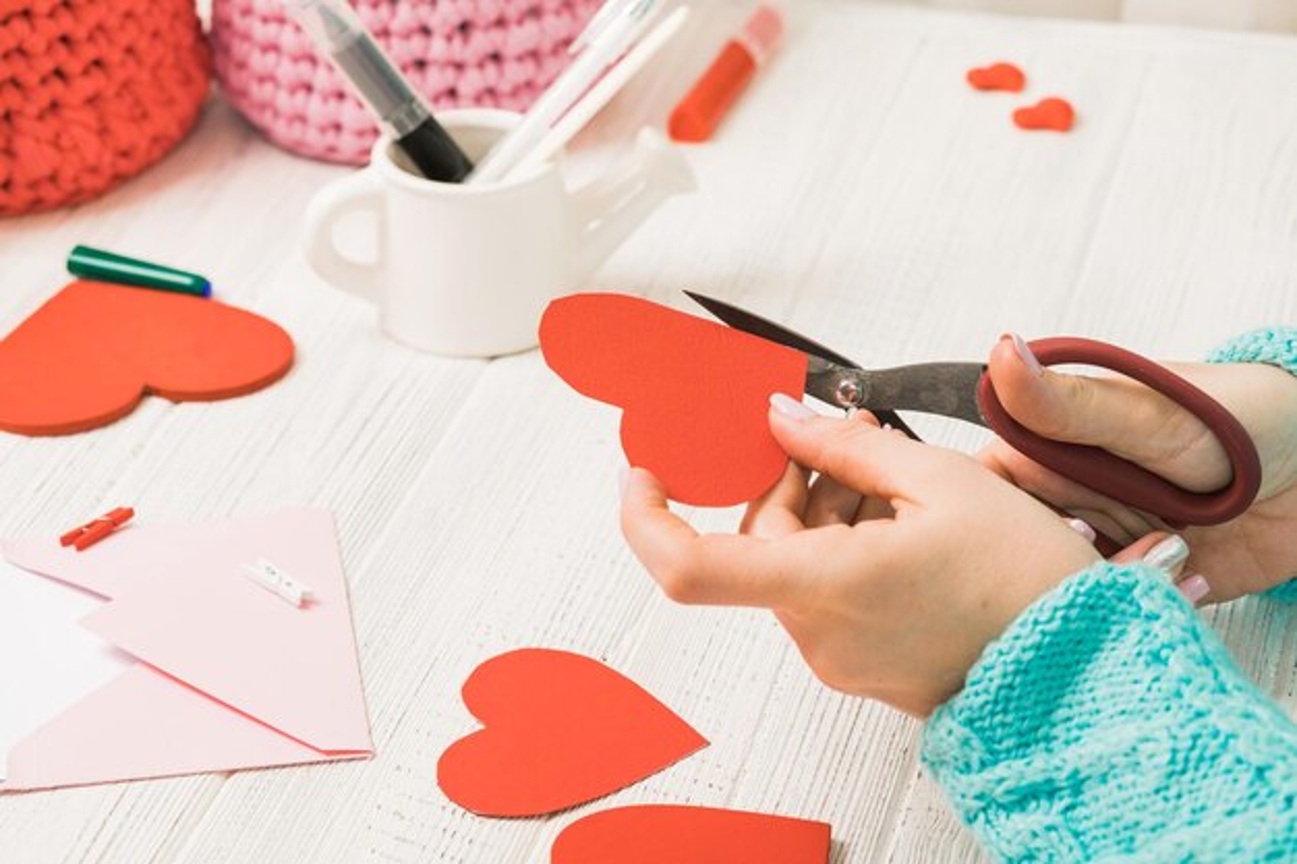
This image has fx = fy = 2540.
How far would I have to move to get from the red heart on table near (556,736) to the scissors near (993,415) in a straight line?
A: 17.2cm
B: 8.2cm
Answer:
A
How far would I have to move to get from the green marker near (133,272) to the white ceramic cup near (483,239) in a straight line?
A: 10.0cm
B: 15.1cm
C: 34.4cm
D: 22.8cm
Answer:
B
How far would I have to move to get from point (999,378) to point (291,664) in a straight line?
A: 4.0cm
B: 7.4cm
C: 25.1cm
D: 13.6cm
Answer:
C
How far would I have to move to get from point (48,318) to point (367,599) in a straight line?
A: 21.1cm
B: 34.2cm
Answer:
A
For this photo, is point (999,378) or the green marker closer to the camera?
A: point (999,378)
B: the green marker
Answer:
A
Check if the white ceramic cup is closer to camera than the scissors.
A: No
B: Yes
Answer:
A
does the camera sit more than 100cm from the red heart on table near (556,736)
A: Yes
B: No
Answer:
B
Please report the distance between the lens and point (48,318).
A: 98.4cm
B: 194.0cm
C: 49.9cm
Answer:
A
